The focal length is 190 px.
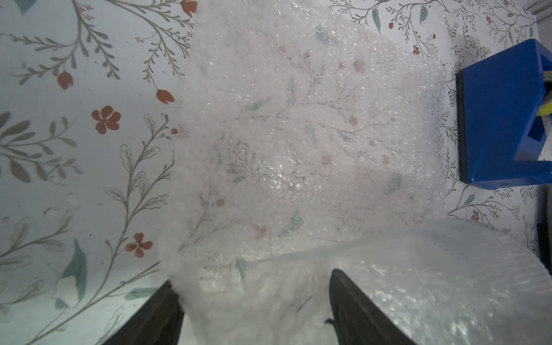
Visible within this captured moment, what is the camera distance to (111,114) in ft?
0.411

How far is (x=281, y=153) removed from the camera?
6.29 inches

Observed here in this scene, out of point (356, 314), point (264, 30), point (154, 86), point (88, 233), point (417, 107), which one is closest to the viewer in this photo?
point (356, 314)

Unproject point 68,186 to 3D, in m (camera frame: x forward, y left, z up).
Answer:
(0.114, 0.117, -0.009)

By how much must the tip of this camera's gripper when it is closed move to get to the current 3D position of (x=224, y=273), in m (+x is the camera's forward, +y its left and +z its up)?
(0.051, 0.030, -0.023)

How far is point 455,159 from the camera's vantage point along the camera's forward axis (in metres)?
0.235

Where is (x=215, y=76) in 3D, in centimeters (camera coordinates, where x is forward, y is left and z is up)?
(14.9, 3.8, 6.8)

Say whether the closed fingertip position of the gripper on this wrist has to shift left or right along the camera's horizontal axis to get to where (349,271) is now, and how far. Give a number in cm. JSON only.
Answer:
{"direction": "right", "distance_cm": 7.4}

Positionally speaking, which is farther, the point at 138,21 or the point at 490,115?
the point at 490,115

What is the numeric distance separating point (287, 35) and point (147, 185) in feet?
0.537

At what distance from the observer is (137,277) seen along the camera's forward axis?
4.74 inches

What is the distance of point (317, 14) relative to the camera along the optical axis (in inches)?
7.36

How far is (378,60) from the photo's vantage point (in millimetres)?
207

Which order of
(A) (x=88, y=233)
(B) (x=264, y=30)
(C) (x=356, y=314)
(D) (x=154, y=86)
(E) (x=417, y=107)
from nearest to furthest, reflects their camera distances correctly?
(C) (x=356, y=314) < (A) (x=88, y=233) < (D) (x=154, y=86) < (B) (x=264, y=30) < (E) (x=417, y=107)

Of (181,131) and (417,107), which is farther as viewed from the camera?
(417,107)

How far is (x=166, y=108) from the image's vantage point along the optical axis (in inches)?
5.36

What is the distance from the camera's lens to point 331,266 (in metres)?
0.166

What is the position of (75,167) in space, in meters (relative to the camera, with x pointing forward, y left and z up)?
(0.116, 0.114, 0.002)

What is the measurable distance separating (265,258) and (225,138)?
93mm

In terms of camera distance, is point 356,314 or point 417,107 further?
point 417,107

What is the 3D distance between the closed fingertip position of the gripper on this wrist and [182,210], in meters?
0.072

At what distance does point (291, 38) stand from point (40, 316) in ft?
0.814

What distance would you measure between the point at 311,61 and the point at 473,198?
10.22 inches

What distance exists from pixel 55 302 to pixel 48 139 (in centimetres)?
8.8

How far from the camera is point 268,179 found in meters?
0.154

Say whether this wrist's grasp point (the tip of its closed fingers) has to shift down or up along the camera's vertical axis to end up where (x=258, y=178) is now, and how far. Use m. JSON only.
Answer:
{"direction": "up", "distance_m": 0.045}

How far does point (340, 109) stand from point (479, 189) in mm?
226
